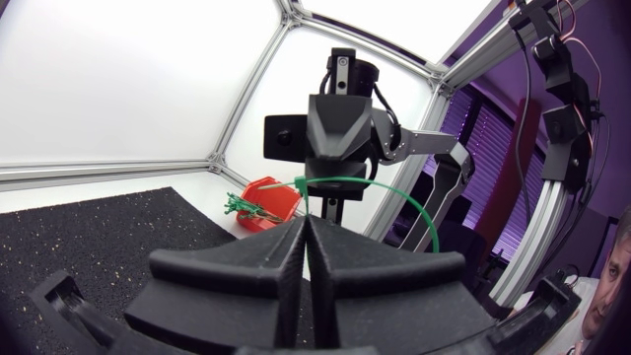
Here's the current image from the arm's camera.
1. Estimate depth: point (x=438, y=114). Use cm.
75.3 cm
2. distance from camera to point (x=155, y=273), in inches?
1.4 in
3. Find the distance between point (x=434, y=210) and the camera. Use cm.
41.8 cm
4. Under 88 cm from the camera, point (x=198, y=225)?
yep
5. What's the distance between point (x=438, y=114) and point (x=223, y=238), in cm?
84.3 cm
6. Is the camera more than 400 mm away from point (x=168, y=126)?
yep
